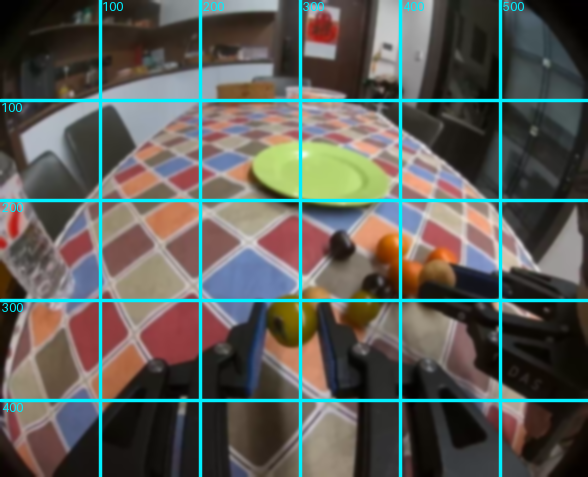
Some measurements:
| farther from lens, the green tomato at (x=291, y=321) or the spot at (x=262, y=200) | The spot at (x=262, y=200) |
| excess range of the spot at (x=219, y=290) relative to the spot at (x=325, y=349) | 4.2 inches |
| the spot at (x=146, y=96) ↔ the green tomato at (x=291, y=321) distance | 68.9 inches |
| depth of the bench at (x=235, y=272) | 8.4 inches |
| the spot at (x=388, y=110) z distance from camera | 32.3 inches |
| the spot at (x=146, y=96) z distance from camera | 41.1 inches |
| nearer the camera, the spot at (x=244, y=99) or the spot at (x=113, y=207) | The spot at (x=113, y=207) |
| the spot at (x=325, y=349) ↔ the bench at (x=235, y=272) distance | 5.6 inches |
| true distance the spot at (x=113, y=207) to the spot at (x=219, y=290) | 10.3 inches |
